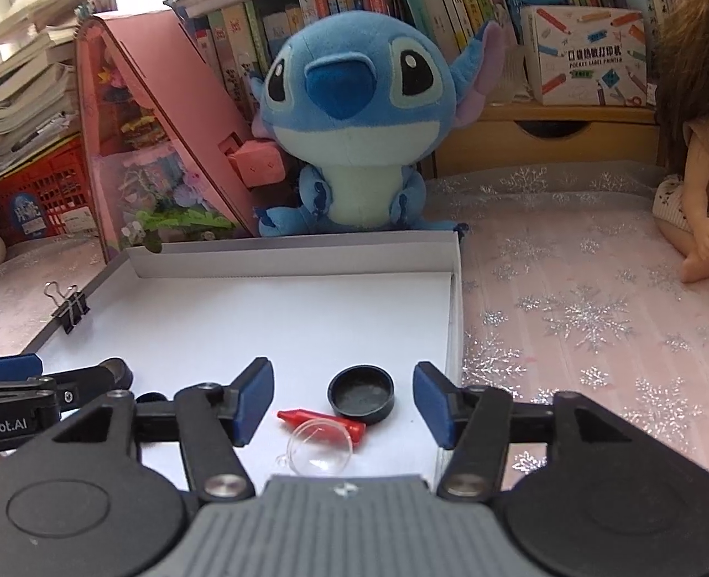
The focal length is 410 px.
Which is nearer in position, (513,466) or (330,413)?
(513,466)

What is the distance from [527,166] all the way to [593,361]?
0.213 m

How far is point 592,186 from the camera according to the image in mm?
329

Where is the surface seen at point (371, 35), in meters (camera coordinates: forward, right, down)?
(0.237, 0.012, -0.167)

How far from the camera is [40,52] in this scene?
310mm

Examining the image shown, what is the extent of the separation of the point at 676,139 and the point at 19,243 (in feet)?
2.805

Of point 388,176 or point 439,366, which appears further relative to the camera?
point 388,176

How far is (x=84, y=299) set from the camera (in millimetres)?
297

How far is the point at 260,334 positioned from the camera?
27.0cm

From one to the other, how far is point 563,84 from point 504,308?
23.0cm

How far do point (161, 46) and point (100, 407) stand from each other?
0.326m

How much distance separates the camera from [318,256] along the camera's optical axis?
0.994 ft

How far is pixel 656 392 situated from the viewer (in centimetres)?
17.5

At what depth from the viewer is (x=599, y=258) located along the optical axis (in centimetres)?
27.1

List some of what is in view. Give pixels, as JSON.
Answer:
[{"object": "clear dome", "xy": [321, 448]}]

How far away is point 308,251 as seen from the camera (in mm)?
303

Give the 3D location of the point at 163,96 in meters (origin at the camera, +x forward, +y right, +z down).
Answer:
(0.271, -0.149, -0.149)

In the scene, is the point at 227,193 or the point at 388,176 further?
the point at 227,193
